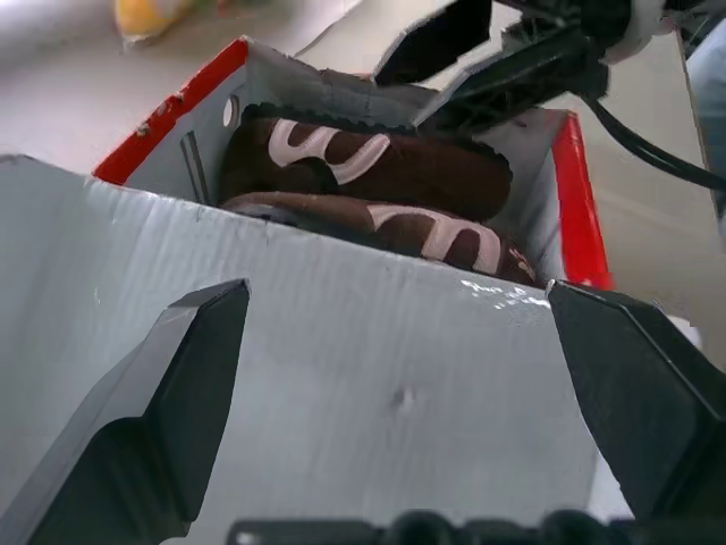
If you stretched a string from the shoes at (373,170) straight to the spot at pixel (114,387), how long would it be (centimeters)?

15.9 cm

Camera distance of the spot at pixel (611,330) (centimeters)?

7.9 cm

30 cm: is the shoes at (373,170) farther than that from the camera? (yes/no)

no

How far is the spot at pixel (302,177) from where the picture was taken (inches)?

8.1 in

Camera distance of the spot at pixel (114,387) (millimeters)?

63 mm

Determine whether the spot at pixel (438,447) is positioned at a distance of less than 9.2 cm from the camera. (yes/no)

no

